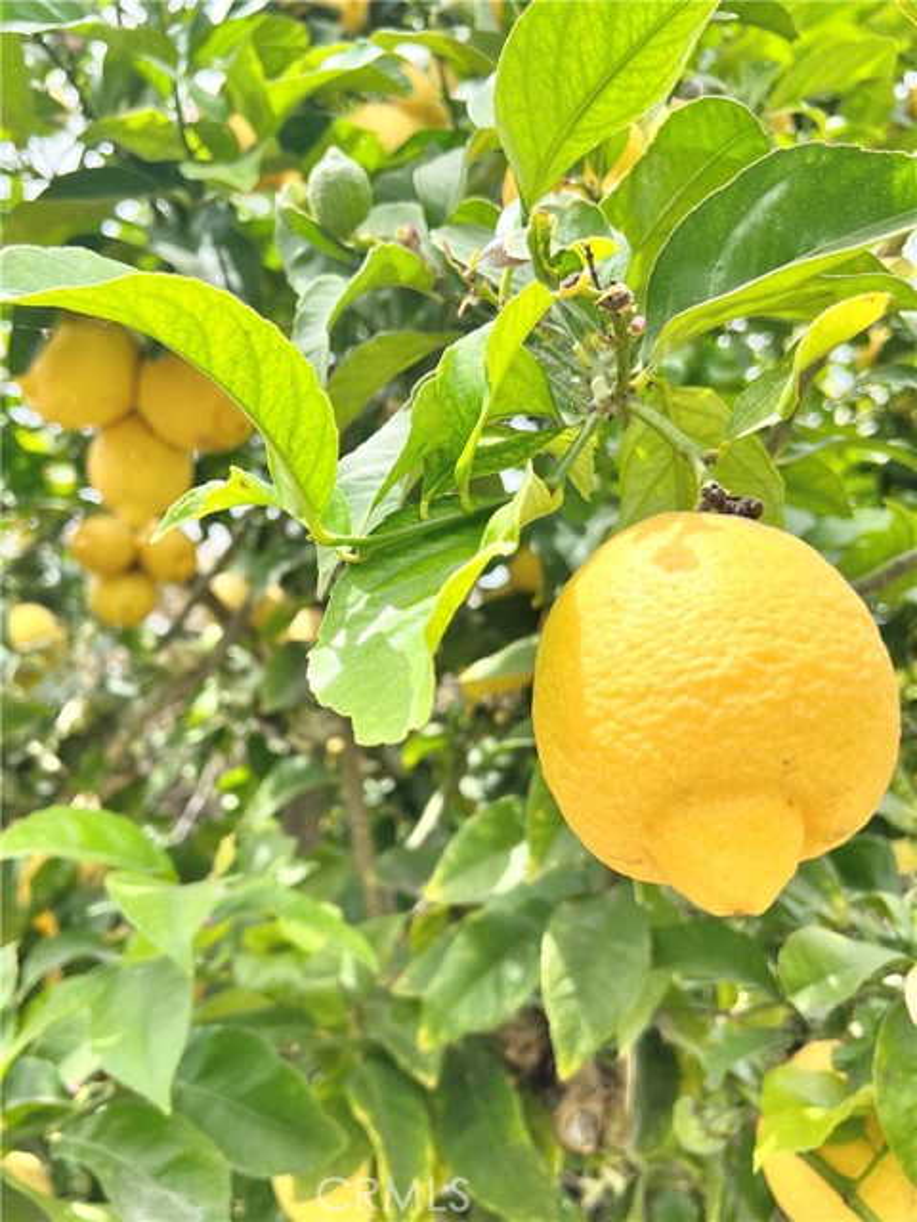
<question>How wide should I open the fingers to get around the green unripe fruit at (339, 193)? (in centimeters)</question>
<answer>2.1 centimeters</answer>
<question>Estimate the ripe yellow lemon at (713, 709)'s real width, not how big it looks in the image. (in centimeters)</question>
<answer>8.3 centimeters</answer>
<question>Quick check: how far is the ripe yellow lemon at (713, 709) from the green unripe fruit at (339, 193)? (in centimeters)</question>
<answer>24.4 centimeters</answer>
